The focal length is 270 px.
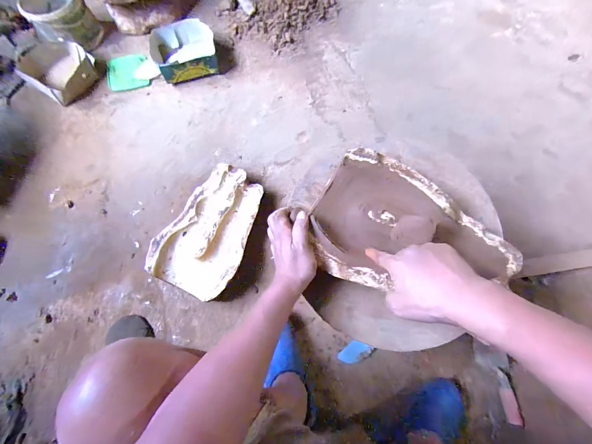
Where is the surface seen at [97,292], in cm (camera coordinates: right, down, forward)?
(-52.9, 18.9, 72.2)

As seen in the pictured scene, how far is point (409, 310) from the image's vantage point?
0.333 meters

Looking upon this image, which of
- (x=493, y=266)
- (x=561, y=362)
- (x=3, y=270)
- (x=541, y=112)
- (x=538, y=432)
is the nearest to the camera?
(x=561, y=362)

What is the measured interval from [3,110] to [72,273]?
0.611 meters

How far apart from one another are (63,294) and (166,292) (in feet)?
0.872

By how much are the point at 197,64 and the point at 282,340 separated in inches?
34.54

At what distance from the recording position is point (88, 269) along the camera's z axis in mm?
737

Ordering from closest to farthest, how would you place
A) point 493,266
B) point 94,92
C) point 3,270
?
point 493,266, point 3,270, point 94,92

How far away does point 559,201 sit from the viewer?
930 millimetres

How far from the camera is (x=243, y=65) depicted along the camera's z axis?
0.949 m

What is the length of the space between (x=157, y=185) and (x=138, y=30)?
0.582 m

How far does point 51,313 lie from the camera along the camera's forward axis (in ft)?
2.286

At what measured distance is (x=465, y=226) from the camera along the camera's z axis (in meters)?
0.466

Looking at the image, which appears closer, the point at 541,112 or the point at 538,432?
the point at 538,432

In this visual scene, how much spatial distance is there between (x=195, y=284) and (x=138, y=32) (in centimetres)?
91.4

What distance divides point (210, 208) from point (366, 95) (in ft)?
2.071

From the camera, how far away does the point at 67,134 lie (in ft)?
2.796

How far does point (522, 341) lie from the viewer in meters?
0.255

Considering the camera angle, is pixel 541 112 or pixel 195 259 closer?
pixel 195 259

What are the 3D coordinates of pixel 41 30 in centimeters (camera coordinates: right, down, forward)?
(-77.8, -58.7, 83.0)

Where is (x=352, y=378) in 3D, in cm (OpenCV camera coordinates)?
(14.5, 40.4, 70.3)

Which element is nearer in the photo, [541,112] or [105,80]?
[105,80]

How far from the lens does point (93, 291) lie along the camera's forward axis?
72.2cm
